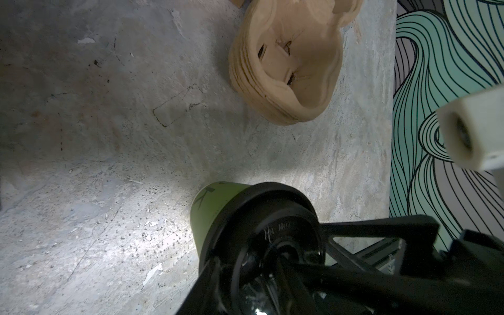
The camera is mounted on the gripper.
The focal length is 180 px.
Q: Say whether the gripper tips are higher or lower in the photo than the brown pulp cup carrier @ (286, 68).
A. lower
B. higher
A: A.
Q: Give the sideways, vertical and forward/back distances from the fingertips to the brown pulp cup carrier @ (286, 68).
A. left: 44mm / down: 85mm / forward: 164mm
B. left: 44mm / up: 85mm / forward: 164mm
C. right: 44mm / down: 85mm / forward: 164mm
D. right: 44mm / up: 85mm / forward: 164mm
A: D.
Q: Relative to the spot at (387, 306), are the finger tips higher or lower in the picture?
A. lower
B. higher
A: B.
